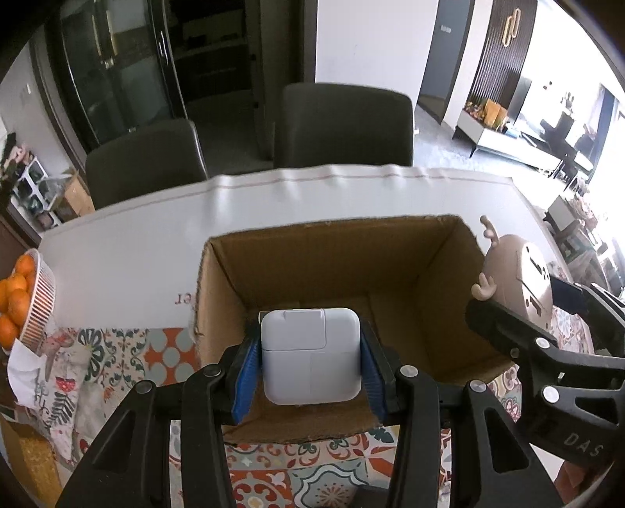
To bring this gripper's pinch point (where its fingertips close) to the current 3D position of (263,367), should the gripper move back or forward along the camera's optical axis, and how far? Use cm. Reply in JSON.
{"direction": "back", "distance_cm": 3.3}

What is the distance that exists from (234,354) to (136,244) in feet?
1.328

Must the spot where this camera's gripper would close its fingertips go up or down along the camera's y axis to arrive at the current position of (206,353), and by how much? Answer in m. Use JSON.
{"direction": "down", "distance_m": 0.022}

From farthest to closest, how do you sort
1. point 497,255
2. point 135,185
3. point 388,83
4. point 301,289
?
point 388,83 → point 135,185 → point 301,289 → point 497,255

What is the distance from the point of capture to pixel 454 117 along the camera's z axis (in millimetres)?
1906

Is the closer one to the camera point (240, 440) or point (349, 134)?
point (240, 440)

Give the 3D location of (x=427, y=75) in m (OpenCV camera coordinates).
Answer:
(1.648, -2.672, 2.275)

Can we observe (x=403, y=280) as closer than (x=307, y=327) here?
No

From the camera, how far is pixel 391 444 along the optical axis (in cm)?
22.1

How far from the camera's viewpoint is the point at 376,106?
0.516 m

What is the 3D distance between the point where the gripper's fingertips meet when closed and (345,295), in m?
0.178

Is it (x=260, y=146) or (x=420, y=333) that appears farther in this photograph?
(x=260, y=146)

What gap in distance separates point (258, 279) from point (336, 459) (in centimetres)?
23.1

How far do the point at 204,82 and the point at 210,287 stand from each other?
322.3cm

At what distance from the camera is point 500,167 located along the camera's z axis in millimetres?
1877

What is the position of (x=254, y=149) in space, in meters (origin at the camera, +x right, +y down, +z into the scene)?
(-0.436, -0.924, 1.712)

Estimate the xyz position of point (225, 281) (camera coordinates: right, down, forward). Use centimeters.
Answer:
(-8.0, 1.5, 22.1)

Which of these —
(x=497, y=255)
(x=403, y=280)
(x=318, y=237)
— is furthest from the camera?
(x=403, y=280)

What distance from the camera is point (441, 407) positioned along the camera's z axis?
63 millimetres

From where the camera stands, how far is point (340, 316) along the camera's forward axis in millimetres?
104

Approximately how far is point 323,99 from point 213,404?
640mm

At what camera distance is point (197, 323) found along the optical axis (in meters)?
0.142

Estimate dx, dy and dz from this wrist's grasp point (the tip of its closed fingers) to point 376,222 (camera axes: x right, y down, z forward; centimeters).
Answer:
(5.6, -7.1, 6.3)

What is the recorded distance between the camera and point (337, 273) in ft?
0.826

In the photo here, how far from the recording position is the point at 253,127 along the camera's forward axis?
6.244 ft

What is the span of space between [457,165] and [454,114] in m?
0.790

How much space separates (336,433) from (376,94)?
2.256ft
